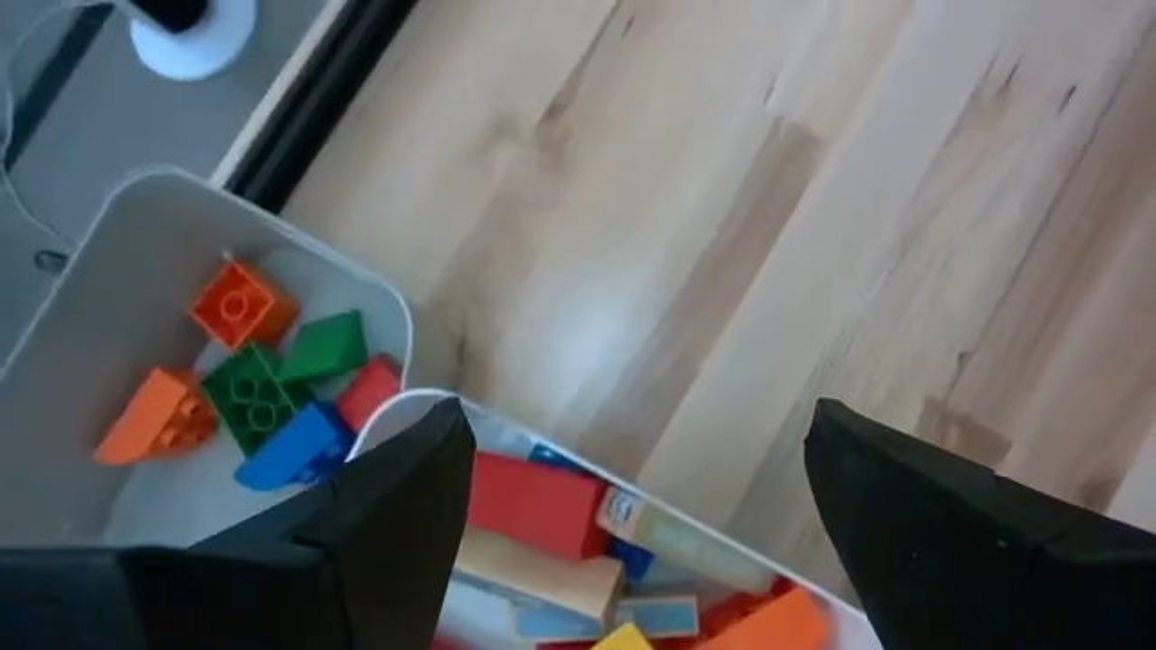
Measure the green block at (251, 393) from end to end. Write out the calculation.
Actual size ≈ 3.3 cm
Opposite edges: (222, 421), (275, 372)
Apparent size = sqrt((275 - 222)^2 + (421 - 372)^2) = 72 px
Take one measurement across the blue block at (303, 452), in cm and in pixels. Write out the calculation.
Actual size ≈ 4.5 cm
Opposite edges: (263, 490), (341, 417)
Apparent size = sqrt((341 - 263)^2 + (490 - 417)^2) = 107 px
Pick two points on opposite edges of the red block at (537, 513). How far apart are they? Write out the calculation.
Actual size ≈ 3.0 cm
Opposite edges: (531, 544), (548, 467)
Apparent size = sqrt((548 - 531)^2 + (544 - 467)^2) = 79 px
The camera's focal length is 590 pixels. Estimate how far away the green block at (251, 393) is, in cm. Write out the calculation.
Distance from the camera = focal length * actual size / apparent size = 590 * 3.3 / 72 = 27.0 cm
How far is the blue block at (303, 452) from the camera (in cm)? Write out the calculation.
Distance from the camera = focal length * actual size / apparent size = 590 * 4.5 / 107 = 24.8 cm
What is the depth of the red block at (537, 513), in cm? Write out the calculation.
Distance from the camera = focal length * actual size / apparent size = 590 * 3.0 / 79 = 22.4 cm
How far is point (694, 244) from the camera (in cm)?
27.9
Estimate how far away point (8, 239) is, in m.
1.307
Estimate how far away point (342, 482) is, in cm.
7.3
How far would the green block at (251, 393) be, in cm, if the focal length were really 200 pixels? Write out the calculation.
Distance from the camera = focal length * actual size / apparent size = 200 * 3.3 / 72 = 9.2 cm
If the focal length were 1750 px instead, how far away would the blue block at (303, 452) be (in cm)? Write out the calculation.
Distance from the camera = focal length * actual size / apparent size = 1750 * 4.5 / 107 = 73.6 cm
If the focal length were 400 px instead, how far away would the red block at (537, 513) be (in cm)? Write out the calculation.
Distance from the camera = focal length * actual size / apparent size = 400 * 3.0 / 79 = 15.2 cm
